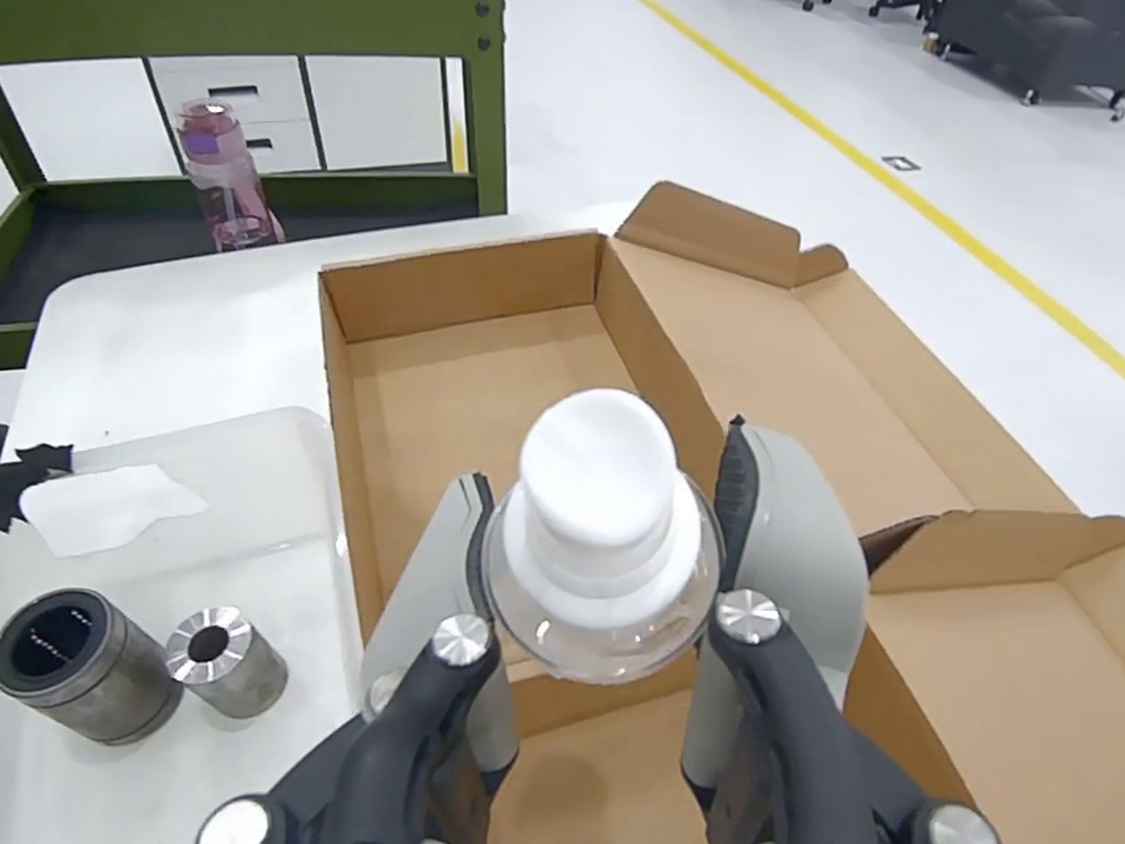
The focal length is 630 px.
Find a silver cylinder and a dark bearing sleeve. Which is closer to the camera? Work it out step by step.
Silver cylinder: pixel (230, 660), depth ≈ 28.5 cm
Dark bearing sleeve: pixel (77, 665), depth ≈ 25.8 cm
Depths: 25.8 < 28.5
Closer: dark bearing sleeve
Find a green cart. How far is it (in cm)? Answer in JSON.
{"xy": [135, 21], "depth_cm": 47.3}
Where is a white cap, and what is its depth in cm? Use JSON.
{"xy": [599, 496], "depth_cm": 8.3}
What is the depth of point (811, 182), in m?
2.11
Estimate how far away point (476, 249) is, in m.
0.47
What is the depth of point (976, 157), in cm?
245.8
